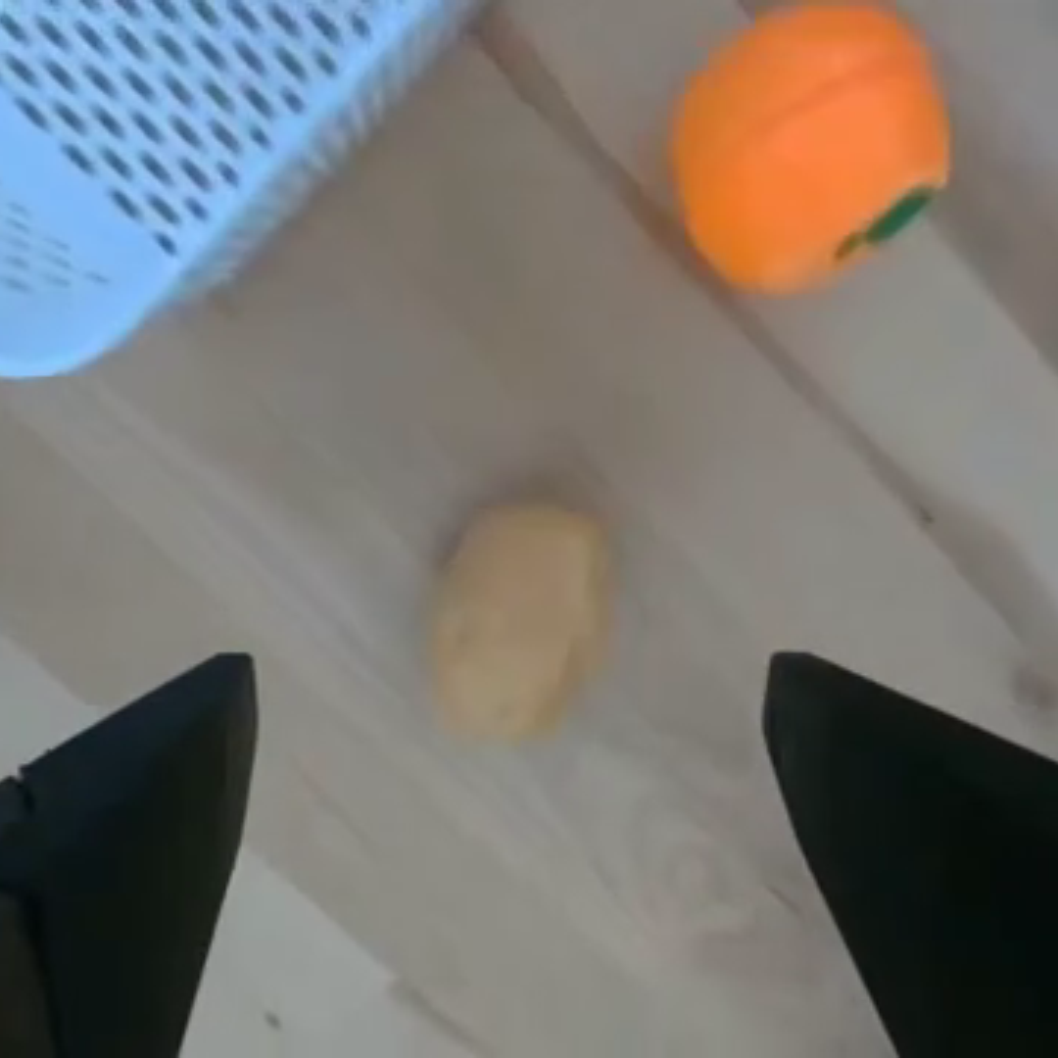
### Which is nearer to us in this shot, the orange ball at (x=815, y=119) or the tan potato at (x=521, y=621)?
the orange ball

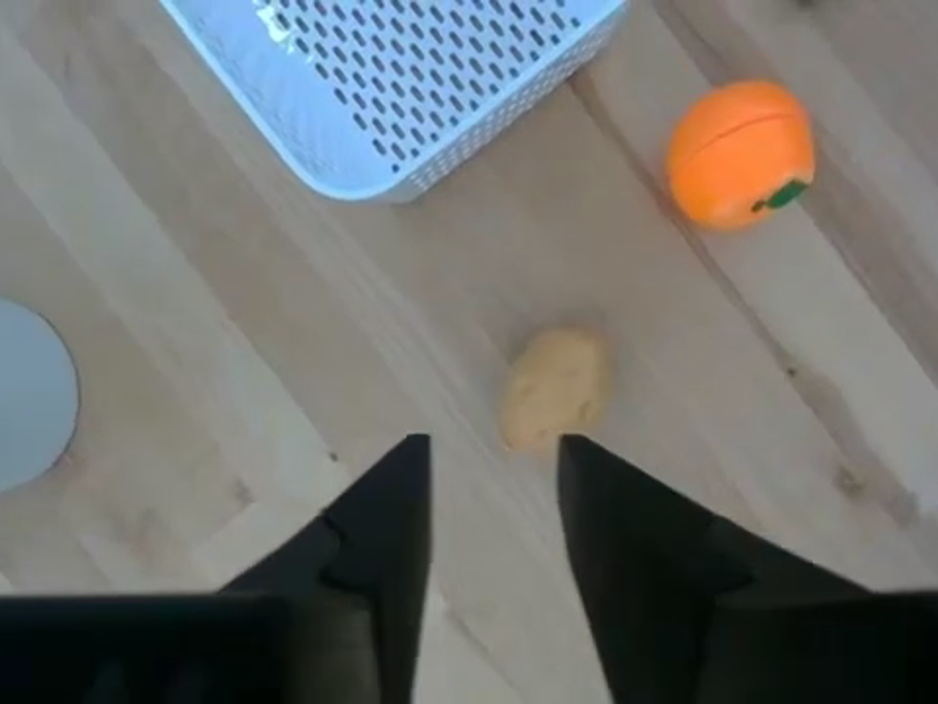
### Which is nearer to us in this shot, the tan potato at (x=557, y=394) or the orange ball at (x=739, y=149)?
the orange ball

